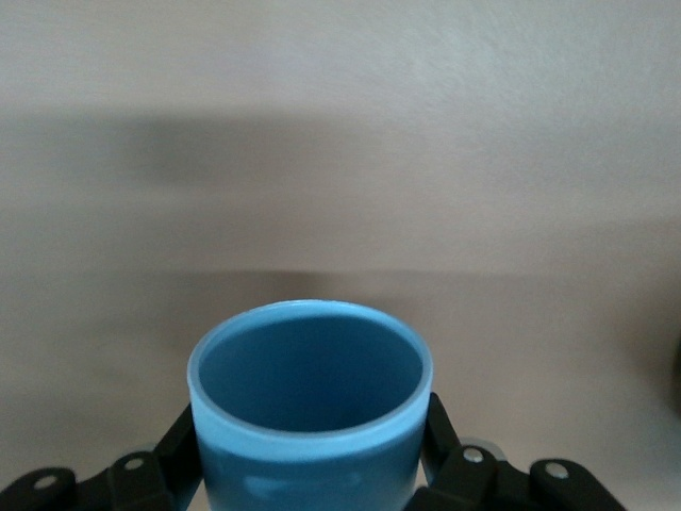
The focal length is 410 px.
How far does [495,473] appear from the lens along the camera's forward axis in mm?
103

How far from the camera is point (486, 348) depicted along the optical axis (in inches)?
9.36

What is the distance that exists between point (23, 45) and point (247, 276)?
13.8cm

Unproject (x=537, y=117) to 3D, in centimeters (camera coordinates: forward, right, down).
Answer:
(19.3, 9.2, -6.6)

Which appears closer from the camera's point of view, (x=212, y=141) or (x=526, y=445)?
(x=212, y=141)

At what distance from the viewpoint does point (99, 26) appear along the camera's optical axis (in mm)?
172

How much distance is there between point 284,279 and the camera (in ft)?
0.71

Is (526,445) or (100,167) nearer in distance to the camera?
(100,167)

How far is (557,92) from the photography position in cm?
18.9

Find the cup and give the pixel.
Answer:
[310,427]

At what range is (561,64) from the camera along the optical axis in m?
0.18

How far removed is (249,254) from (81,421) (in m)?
0.15

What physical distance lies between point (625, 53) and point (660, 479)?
27.7 cm

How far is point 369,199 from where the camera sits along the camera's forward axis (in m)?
0.20

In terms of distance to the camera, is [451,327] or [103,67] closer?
[103,67]

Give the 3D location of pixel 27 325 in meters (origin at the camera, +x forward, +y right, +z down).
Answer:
(0.221, -0.171, 0.037)

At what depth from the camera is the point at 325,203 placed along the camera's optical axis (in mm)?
204

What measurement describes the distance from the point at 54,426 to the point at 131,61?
21.5 cm
